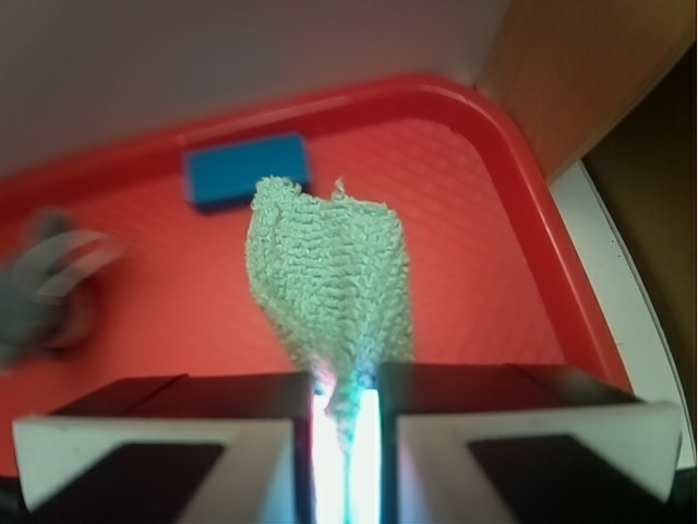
[request] Is the point at (613,67) nearer to the camera than the point at (634,204), or the other way round? Return JSON.
[reply] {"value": "point at (613,67)"}
[request] If I'm looking through this camera, how far away is the point at (629,223)? Answer in m. Return JSON.
[reply] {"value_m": 0.178}
[request] What's the camera depth reading for the point at (204,88)? Answer in m. Return JSON.
[reply] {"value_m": 0.174}
[request] Next, the distance between the point at (634,204) and the point at (629,223). Answer in m. Return JSON.
[reply] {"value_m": 0.010}
